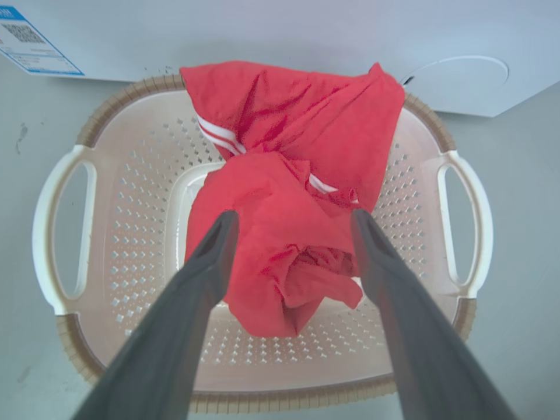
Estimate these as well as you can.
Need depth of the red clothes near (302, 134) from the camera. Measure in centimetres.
26.8cm

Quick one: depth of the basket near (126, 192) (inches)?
10.1in

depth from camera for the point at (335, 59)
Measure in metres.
0.281m

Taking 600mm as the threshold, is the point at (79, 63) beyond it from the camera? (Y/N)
N

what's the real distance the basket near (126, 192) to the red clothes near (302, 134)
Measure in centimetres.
16.2cm

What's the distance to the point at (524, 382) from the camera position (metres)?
0.343m

